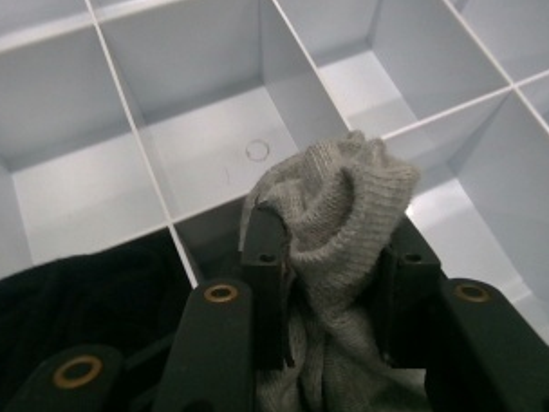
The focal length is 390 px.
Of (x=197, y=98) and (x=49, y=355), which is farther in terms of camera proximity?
(x=197, y=98)

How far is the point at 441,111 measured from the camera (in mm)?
171

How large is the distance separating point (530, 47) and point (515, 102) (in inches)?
2.89

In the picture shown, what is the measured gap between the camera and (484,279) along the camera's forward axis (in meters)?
0.160

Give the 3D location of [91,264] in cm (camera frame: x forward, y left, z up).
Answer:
(9.9, 4.6, -1.5)

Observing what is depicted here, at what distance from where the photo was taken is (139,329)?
9.9cm

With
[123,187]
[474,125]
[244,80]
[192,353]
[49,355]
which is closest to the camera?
[192,353]

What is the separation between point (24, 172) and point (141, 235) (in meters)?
0.101

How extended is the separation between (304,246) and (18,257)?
123 millimetres

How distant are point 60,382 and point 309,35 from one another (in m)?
0.176

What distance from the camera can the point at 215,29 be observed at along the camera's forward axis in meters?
0.158

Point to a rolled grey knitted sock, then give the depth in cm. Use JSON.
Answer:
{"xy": [340, 217], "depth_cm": 8.1}

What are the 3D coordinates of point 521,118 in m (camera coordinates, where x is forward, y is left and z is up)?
(0.133, -0.086, 0.030)

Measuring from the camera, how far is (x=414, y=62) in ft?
0.578

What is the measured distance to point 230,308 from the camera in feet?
0.214

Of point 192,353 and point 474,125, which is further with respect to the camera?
point 474,125

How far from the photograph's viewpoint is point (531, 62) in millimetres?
184

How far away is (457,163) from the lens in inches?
6.82
